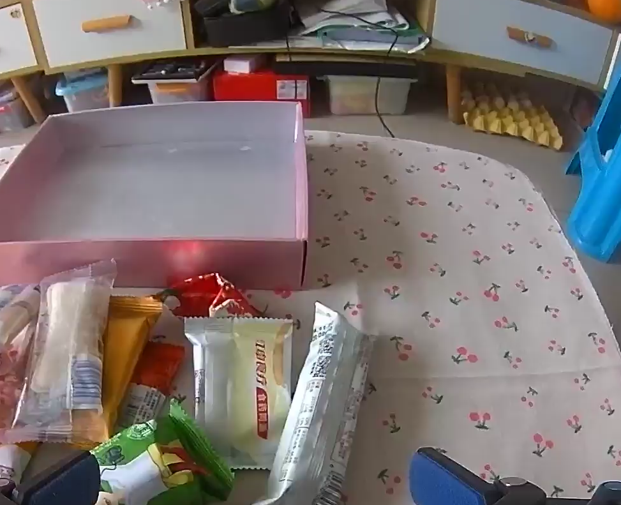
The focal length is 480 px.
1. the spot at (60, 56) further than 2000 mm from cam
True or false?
False.
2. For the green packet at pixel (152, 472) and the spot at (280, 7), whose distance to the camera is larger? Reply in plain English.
That's the spot at (280, 7).
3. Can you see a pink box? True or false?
True.
